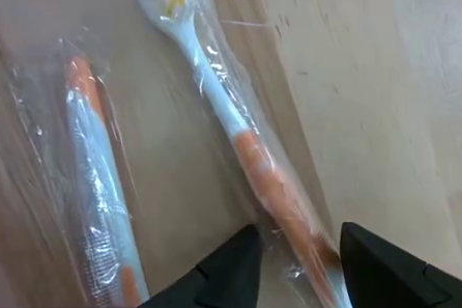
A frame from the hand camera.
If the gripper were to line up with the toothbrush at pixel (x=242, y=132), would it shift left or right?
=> left
